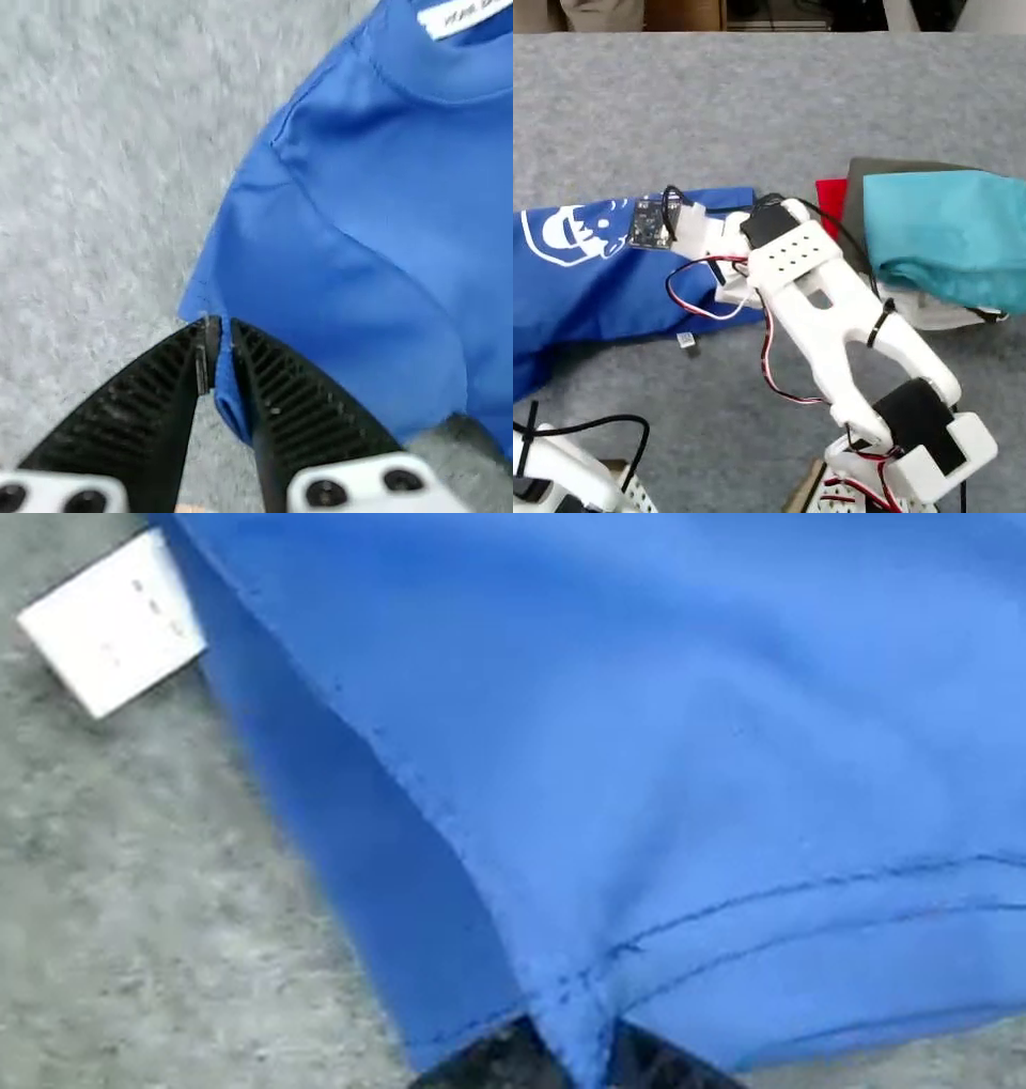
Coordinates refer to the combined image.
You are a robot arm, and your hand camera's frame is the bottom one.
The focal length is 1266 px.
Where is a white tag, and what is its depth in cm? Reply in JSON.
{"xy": [110, 620], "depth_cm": 14.2}
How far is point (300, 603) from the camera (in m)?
0.143
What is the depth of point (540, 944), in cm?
14.2
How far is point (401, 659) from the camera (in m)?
0.145
